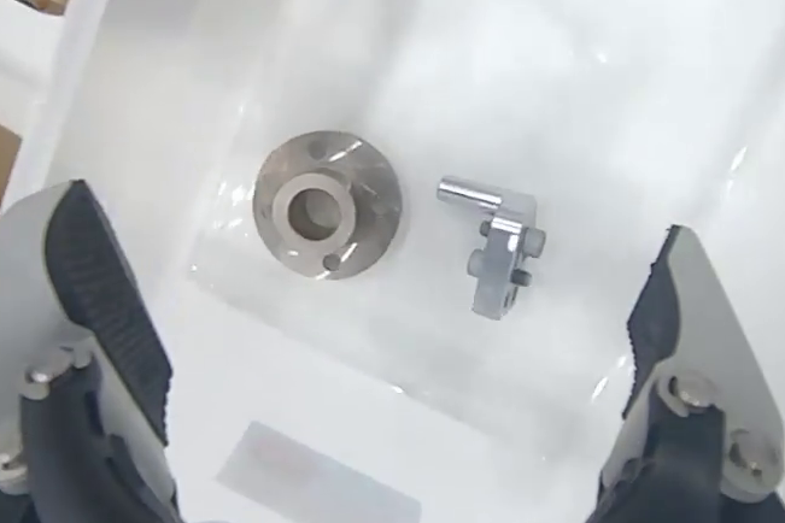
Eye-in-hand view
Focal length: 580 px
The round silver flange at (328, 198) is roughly 5.4 cm across.
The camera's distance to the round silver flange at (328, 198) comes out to 20.2 cm.
